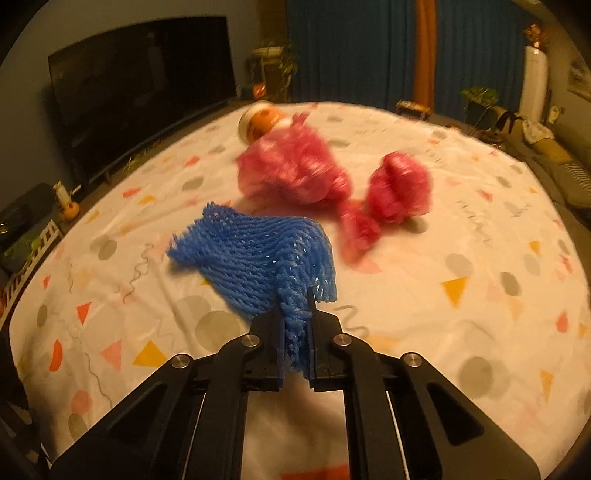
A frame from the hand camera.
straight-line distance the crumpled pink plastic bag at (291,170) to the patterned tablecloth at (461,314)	174 mm
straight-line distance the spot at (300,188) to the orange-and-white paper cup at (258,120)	158 mm
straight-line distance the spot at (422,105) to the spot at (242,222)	3198 mm
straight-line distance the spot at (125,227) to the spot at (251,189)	175 mm
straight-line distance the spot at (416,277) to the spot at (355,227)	64 mm
